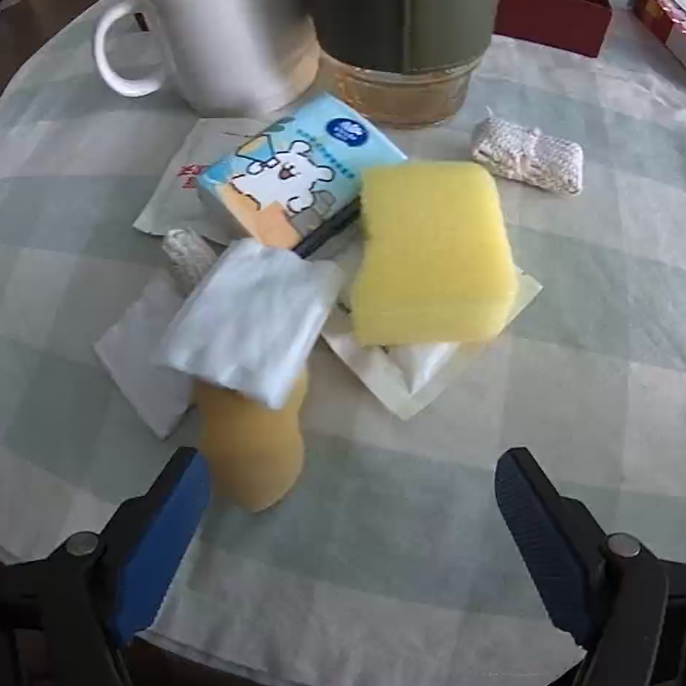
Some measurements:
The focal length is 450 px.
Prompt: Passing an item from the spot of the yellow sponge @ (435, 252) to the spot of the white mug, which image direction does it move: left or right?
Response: left

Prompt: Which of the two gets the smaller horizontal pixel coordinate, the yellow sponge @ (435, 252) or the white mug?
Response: the white mug

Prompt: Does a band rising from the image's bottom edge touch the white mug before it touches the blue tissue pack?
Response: no

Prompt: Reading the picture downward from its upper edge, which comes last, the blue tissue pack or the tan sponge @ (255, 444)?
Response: the tan sponge

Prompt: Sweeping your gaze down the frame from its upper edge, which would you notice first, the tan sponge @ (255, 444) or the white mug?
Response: the white mug

